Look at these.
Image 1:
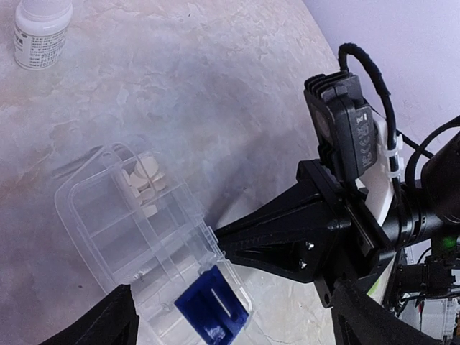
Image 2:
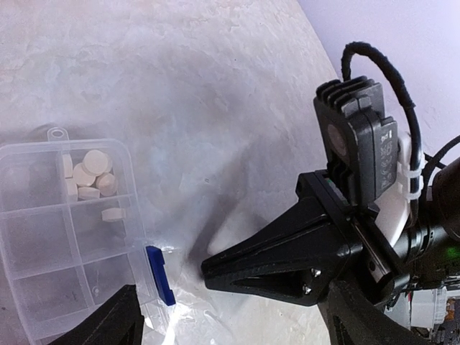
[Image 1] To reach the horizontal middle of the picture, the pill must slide right.
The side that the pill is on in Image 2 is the left.
